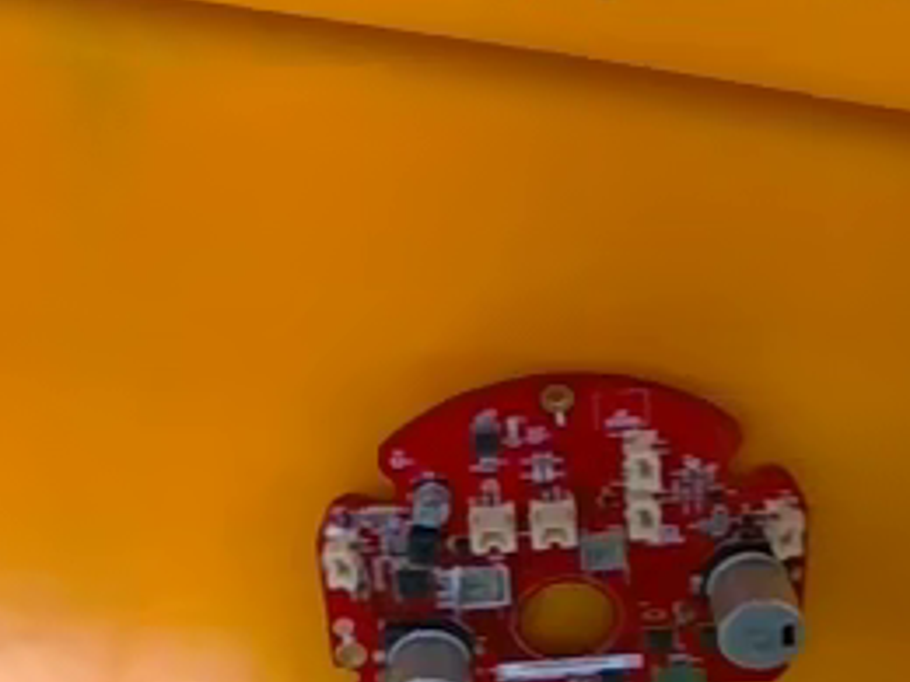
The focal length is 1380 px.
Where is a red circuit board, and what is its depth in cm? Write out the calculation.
Position in the image: (635, 494)
Opposite edges: (323, 568), (803, 568)
Span in pixels = 803 - 323 = 480 px
Actual span ≈ 9.0 cm
Depth = focal length · actual span / span in pixels = 1380 · 9.0 / 480 = 25.9 cm
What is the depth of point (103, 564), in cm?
26.9
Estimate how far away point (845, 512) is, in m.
0.271
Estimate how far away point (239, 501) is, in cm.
26.5
